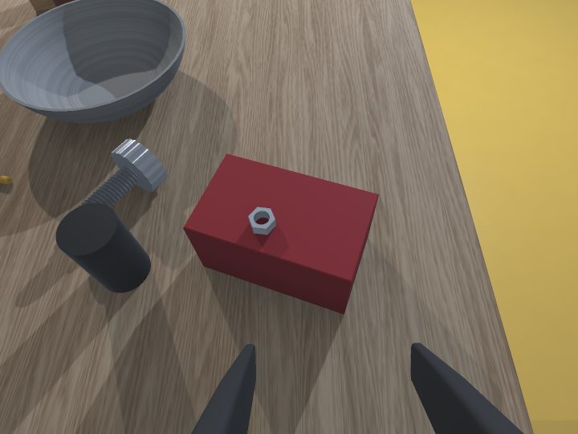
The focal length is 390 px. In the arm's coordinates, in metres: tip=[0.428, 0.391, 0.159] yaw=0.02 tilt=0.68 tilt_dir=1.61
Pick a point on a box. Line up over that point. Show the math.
Box: at (299, 239)
Where the gripper would land if lowered vertically: (323, 399)
Error right in the picture ~ -0.015 m
Error up in the picture ~ 0.090 m
Picture right, in the arm's axes = (cos(yaw), sin(yaw)) = (cos(0.02), sin(0.02)) = (1.000, 0.020)
Picture up, in the arm's axes = (-sin(yaw), cos(yaw)) = (-0.020, 1.000)
Move = error right * picture right + error up * picture up = -0.015 * (1.000, 0.020) + 0.090 * (-0.020, 1.000) = (-0.017, 0.090) m
Goal = tip + move = (0.428, 0.391) + (-0.017, 0.090) = (0.411, 0.481) m
Length of the move = sqrt((-0.017)**2 + 0.090**2) = 0.092 m
Lined up before the move (within 0.02 m)? 0.092 >= 0.02, so no
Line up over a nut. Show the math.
Nut: at (259, 214)
Where the gripper would land if lowered vertically: (323, 399)
Error right in the picture ~ -0.042 m
Error up in the picture ~ 0.108 m
Picture right, in the arm's axes = (cos(yaw), sin(yaw)) = (cos(0.02), sin(0.02)) = (1.000, 0.020)
Picture up, in the arm's axes = (-sin(yaw), cos(yaw)) = (-0.020, 1.000)
Move = error right * picture right + error up * picture up = -0.042 * (1.000, 0.020) + 0.108 * (-0.020, 1.000) = (-0.044, 0.107) m
Goal = tip + move = (0.428, 0.391) + (-0.044, 0.107) = (0.384, 0.498) m
Length of the move = sqrt((-0.044)**2 + 0.107**2) = 0.116 m
Lined up before the move (within 0.02 m)? 0.116 >= 0.02, so no
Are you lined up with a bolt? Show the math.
Bolt: at (130, 173)
Where the gripper would land if lowered vertically: (323, 399)
Error right in the picture ~ -0.161 m
Error up in the picture ~ 0.177 m
Picture right, in the arm's axes = (cos(yaw), sin(yaw)) = (cos(0.02), sin(0.02)) = (1.000, 0.020)
Picture up, in the arm's axes = (-sin(yaw), cos(yaw)) = (-0.020, 1.000)
Move = error right * picture right + error up * picture up = -0.161 * (1.000, 0.020) + 0.177 * (-0.020, 1.000) = (-0.165, 0.174) m
Goal = tip + move = (0.428, 0.391) + (-0.165, 0.174) = (0.263, 0.565) m
Length of the move = sqrt((-0.165)**2 + 0.174**2) = 0.240 m
Lined up (within 0.02 m)? 0.240 >= 0.02, so no
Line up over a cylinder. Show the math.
Cylinder: at (103, 247)
Where the gripper would land if lowered vertically: (323, 399)
Error right in the picture ~ -0.145 m
Error up in the picture ~ 0.086 m
Picture right, in the arm's axes = (cos(yaw), sin(yaw)) = (cos(0.02), sin(0.02)) = (1.000, 0.020)
Picture up, in the arm's axes = (-sin(yaw), cos(yaw)) = (-0.020, 1.000)
Move = error right * picture right + error up * picture up = -0.145 * (1.000, 0.020) + 0.086 * (-0.020, 1.000) = (-0.147, 0.083) m
Goal = tip + move = (0.428, 0.391) + (-0.147, 0.083) = (0.281, 0.474) m
Length of the move = sqrt((-0.147)**2 + 0.083**2) = 0.169 m
Lined up before the move (within 0.02 m)? 0.169 >= 0.02, so no
